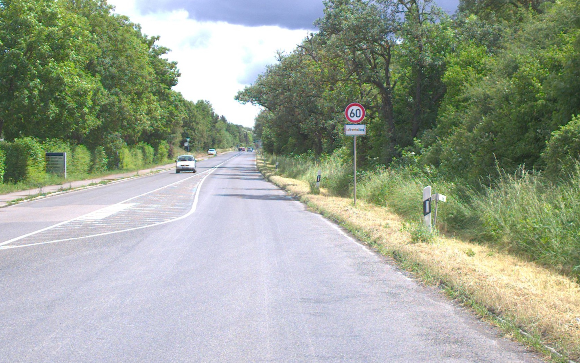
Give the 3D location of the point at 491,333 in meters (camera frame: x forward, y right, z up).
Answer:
(10.83, 1.83, -1.37)

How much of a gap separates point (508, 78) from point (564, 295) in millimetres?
19255

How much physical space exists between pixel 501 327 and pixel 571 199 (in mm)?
7304

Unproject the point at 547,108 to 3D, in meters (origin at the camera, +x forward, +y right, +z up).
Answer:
(26.60, 5.73, 1.60)

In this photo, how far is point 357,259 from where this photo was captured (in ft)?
59.6

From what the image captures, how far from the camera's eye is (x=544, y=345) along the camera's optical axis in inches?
370

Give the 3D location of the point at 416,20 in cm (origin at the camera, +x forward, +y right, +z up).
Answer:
(4440, 472, 593)

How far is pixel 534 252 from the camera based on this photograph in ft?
59.9

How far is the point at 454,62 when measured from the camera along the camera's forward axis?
4470 centimetres

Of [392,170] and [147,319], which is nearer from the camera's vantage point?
[147,319]

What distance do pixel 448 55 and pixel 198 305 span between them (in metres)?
34.1

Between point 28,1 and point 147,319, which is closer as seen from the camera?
point 147,319

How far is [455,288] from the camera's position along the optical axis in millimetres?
13750

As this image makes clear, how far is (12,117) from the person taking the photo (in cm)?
5949

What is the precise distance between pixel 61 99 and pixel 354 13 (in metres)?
18.3

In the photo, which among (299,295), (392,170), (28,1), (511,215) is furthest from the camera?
(28,1)

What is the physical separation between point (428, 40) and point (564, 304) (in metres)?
35.8

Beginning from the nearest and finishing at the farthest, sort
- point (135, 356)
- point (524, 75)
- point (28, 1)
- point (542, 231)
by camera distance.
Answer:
point (135, 356), point (542, 231), point (524, 75), point (28, 1)

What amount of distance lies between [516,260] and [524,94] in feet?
46.1

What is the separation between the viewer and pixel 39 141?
64.5 metres

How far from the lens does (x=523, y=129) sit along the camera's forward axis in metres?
27.9

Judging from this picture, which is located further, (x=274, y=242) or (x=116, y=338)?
(x=274, y=242)

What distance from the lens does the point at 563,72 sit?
89.2ft
